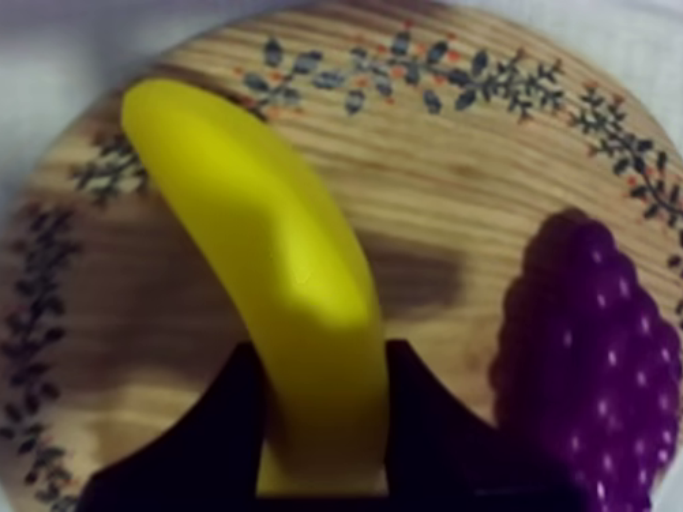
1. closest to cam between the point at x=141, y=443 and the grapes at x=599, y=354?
The grapes at x=599, y=354.
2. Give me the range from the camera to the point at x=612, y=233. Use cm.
Roughly 18.4 cm.
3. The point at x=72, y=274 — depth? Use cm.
Roughly 15.5 cm.
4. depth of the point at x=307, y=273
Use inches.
Roughly 4.4 in.
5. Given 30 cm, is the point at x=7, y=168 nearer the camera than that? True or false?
True.
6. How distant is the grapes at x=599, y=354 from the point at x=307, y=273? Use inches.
Roughly 4.3 in.
